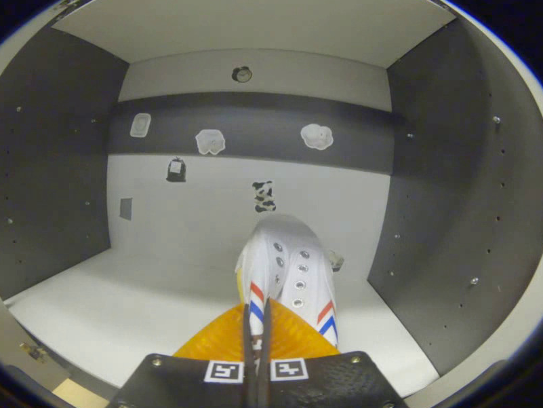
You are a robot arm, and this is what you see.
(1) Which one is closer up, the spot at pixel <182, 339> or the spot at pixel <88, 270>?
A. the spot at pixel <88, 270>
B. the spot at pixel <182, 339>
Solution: B
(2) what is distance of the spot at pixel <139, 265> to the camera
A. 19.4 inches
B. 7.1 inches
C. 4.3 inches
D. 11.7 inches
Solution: D
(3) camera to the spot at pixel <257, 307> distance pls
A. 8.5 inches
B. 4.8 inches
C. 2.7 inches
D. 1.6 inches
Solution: B
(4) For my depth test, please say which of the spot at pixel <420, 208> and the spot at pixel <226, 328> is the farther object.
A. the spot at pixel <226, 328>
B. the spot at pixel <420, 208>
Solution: B
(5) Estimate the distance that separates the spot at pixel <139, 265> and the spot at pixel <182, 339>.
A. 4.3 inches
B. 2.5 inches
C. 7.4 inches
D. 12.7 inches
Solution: C
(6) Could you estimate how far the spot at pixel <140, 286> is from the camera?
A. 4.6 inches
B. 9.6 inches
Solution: B
